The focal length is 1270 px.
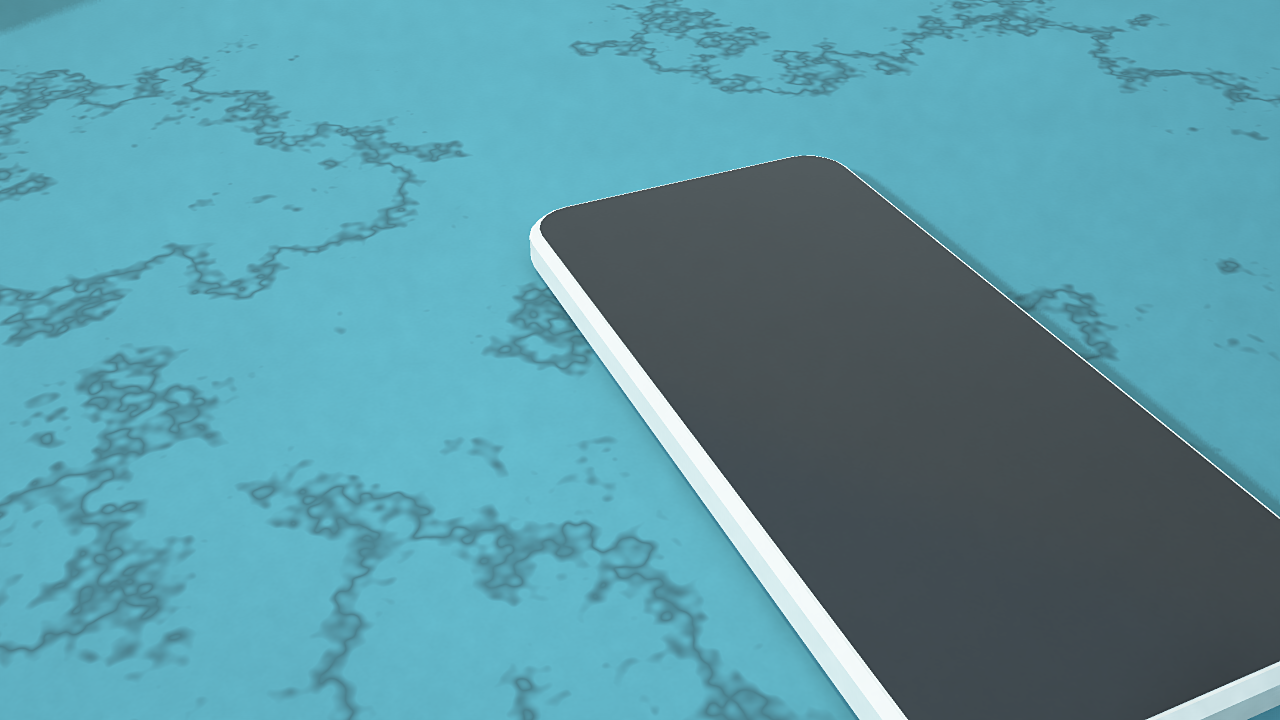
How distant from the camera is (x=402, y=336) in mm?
231

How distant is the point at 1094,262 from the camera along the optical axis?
0.823 feet

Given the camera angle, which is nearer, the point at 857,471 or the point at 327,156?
the point at 857,471

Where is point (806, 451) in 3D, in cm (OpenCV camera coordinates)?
(2.5, 1.4, 19.2)

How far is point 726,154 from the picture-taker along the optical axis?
28.8 cm

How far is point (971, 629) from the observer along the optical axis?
0.164m

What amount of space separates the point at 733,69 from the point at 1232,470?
17.1cm

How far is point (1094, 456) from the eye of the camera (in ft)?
0.627

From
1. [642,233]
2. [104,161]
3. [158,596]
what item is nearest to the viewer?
[158,596]

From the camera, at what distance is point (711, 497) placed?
7.46 inches

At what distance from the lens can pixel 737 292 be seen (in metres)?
0.228

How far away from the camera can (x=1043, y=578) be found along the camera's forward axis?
17.1cm

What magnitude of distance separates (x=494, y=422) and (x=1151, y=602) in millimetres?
104

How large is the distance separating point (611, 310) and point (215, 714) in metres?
0.095

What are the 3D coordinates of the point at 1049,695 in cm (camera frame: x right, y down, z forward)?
(5.0, 4.1, 15.5)

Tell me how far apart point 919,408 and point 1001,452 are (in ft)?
0.049

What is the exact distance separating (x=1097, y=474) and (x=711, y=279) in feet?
0.251

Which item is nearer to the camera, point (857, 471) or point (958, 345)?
point (857, 471)

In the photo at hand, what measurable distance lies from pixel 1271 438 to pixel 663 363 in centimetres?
10.0

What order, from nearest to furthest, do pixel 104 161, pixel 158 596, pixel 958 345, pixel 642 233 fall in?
pixel 158 596
pixel 958 345
pixel 642 233
pixel 104 161

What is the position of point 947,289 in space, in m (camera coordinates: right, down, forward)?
(0.055, -0.013, 0.228)

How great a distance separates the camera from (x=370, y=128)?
11.79 inches
